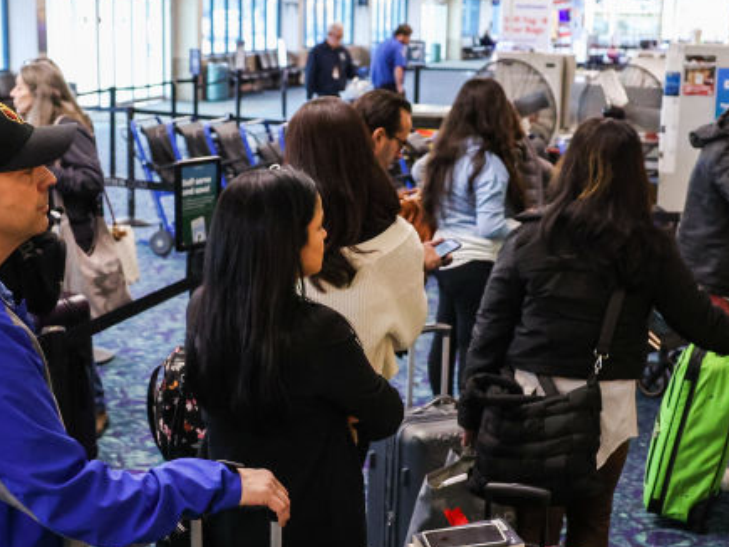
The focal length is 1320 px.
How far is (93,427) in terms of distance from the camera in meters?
4.26

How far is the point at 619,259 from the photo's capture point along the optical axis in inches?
145

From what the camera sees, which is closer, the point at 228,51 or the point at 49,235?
the point at 49,235

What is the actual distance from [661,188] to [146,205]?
20.2 ft

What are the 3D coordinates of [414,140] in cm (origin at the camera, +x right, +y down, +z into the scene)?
(36, -95, 959)

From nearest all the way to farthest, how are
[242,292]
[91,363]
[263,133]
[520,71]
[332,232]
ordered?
1. [242,292]
2. [332,232]
3. [91,363]
4. [520,71]
5. [263,133]

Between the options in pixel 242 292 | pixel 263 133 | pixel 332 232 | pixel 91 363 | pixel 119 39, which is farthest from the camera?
pixel 119 39

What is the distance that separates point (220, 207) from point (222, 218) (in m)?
0.02

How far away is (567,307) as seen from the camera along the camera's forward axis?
375 centimetres

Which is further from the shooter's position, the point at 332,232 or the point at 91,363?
the point at 91,363

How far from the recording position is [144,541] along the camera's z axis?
206 cm

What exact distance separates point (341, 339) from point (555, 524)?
1.65 meters

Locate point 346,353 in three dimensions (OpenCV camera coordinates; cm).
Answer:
(-4, 16, 263)

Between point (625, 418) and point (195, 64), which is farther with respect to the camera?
point (195, 64)

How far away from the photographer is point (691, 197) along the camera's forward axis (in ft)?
18.2

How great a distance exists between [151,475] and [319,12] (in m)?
33.6

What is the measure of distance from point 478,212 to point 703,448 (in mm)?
1281

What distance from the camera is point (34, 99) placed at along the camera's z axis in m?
6.14

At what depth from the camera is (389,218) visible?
11.7ft

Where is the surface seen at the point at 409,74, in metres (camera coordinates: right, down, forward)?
(0.88, -3.93, 26.78)

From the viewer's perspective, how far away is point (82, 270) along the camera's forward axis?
596 cm

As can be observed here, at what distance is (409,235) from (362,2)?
116 feet

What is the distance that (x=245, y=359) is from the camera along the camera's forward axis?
2600 mm
